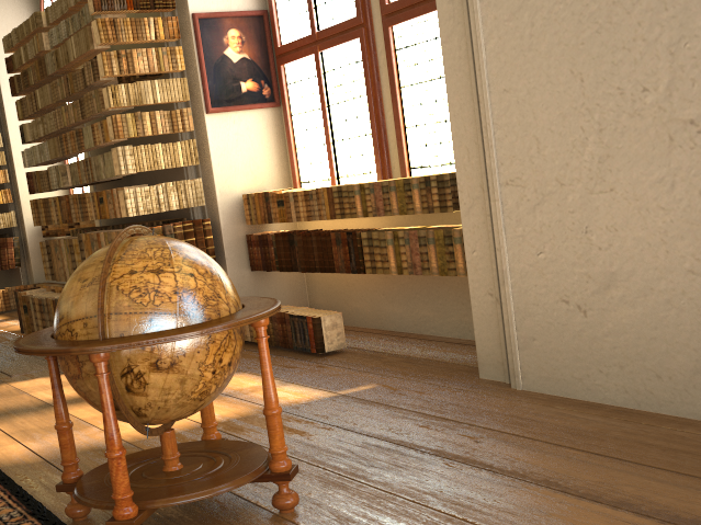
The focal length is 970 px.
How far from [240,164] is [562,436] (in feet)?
18.7

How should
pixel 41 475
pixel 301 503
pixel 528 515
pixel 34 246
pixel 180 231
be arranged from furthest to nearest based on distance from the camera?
pixel 34 246, pixel 180 231, pixel 41 475, pixel 301 503, pixel 528 515

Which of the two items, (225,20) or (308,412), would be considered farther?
(225,20)

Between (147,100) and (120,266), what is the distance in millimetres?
5590

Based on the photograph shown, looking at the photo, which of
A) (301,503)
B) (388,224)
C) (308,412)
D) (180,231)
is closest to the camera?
(301,503)

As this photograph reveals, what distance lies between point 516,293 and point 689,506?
2.39m

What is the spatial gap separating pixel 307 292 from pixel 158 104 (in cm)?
262

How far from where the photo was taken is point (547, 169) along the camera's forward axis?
588cm

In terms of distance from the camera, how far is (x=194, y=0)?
9.81 m

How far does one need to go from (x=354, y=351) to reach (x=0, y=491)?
374 centimetres

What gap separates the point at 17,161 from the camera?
16.5 meters

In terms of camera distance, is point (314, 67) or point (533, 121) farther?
point (314, 67)

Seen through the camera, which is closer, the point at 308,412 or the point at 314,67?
the point at 308,412

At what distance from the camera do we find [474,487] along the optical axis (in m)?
4.61

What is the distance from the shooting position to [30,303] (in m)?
11.9

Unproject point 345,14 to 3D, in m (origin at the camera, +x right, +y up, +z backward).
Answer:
(-0.06, 2.28, -9.09)

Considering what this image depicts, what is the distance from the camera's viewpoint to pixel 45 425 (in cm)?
707

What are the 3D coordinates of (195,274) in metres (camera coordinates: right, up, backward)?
(-0.70, -0.05, -4.37)

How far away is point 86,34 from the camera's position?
9598mm

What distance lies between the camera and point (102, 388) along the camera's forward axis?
4077mm

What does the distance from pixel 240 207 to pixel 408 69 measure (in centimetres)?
257

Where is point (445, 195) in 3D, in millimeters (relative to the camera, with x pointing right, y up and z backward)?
(701, 492, -7286)

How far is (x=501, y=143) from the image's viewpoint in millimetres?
6178
